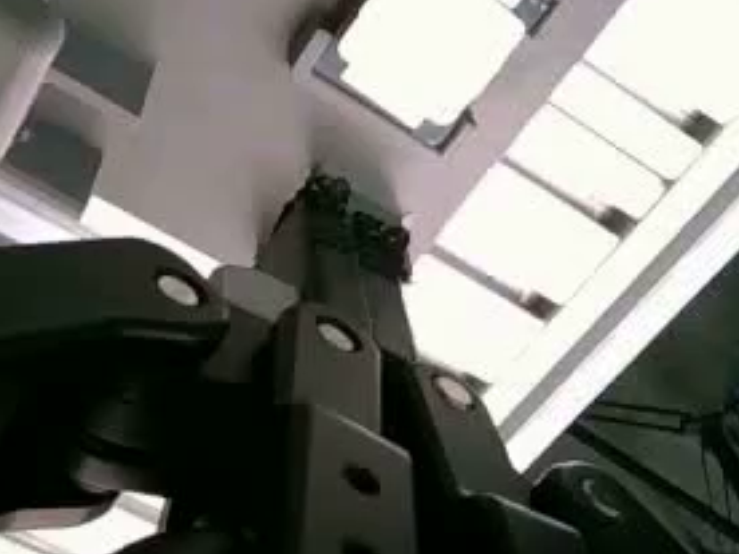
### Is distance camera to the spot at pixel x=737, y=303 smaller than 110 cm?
No

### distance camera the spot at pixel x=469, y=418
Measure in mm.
130 mm

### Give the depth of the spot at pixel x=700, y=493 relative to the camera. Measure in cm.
141.5 cm

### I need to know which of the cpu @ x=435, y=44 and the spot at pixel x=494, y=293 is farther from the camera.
The spot at pixel x=494, y=293

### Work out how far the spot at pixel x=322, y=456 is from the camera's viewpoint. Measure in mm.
94 mm

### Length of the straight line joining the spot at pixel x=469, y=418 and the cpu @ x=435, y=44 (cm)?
20.3 cm

